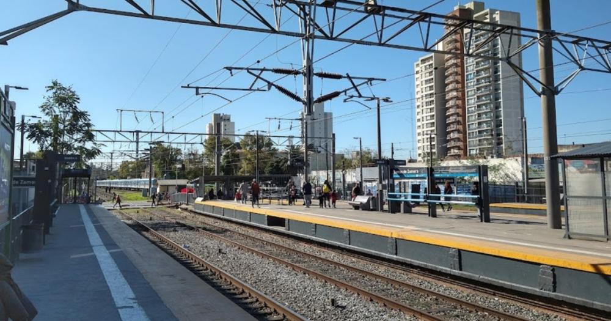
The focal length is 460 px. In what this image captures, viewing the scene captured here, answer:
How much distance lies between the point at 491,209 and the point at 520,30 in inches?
457

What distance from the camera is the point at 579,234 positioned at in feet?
33.9

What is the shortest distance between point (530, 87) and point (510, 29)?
2.00m

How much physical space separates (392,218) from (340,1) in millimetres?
7734

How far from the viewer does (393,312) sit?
26.2 feet

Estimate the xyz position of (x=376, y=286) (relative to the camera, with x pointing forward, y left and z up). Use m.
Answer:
(10.03, -1.54, -2.72)

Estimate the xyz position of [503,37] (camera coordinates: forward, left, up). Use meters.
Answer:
(73.38, -31.29, 19.44)

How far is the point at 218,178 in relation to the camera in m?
36.2

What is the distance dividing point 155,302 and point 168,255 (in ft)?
19.2

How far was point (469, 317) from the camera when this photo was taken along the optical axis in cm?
763

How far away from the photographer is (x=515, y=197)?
3475 cm

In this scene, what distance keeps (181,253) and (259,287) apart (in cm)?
606

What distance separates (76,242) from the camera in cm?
1603

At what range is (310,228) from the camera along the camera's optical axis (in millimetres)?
16453

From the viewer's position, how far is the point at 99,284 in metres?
9.22

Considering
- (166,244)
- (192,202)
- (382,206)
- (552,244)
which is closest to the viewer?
(552,244)

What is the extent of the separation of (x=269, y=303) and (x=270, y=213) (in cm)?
1179

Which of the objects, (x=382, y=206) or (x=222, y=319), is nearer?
(x=222, y=319)

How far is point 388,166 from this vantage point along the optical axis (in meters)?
19.7

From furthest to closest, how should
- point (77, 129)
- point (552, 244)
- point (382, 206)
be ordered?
point (77, 129) > point (382, 206) > point (552, 244)

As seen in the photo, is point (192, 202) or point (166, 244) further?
point (192, 202)

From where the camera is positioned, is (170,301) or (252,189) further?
(252,189)

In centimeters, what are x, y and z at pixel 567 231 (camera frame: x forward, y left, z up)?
(1045, -591, -160)
